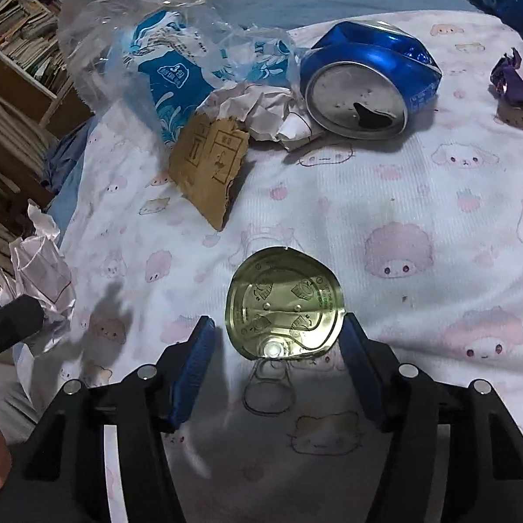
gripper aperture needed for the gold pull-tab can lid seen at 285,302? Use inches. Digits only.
2.0

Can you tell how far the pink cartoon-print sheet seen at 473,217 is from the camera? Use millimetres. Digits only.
90

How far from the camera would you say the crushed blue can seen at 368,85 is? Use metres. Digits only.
0.101

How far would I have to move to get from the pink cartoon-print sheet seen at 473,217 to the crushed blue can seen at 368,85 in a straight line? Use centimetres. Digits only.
7.4

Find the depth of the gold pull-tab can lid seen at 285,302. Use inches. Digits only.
4.3

